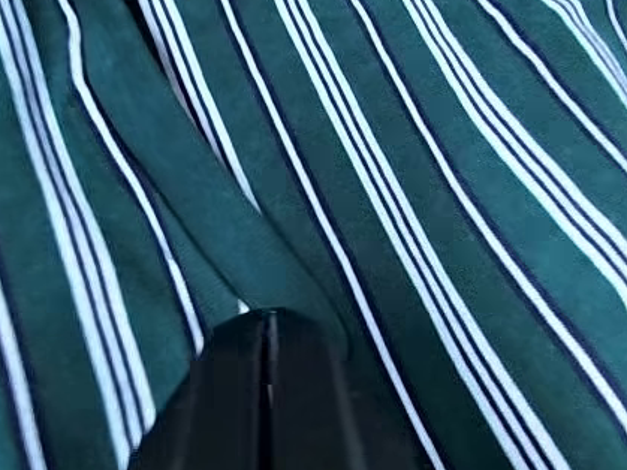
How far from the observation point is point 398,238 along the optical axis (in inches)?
4.26

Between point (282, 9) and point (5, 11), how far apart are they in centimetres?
7.2

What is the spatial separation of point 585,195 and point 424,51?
5.7cm

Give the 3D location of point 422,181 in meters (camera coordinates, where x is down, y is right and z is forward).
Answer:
(-0.013, 0.026, 0.113)

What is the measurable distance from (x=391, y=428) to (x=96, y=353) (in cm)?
6.2

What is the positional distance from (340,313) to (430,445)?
3.3cm

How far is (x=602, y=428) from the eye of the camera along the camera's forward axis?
95 mm

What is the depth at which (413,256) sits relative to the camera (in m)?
0.107

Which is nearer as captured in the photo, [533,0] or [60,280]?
[60,280]

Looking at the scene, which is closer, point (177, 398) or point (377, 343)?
point (177, 398)

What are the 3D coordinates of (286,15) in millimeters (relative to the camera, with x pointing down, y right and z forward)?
(-63, -8, 136)

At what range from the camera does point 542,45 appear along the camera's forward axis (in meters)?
0.135

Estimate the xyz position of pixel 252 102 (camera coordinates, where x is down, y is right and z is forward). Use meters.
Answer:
(-0.036, -0.017, 0.126)

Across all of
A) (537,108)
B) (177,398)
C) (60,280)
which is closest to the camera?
(177,398)

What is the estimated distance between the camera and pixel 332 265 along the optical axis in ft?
0.350

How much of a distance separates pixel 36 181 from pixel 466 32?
12.1 cm

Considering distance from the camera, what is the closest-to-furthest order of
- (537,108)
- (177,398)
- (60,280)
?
(177,398) < (60,280) < (537,108)

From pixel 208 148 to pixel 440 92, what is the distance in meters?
0.063

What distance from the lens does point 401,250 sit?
0.352 feet

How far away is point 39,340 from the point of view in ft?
0.292

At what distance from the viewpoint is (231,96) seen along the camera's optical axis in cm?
12.7

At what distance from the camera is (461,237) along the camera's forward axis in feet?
0.355

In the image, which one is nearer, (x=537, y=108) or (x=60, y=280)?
(x=60, y=280)
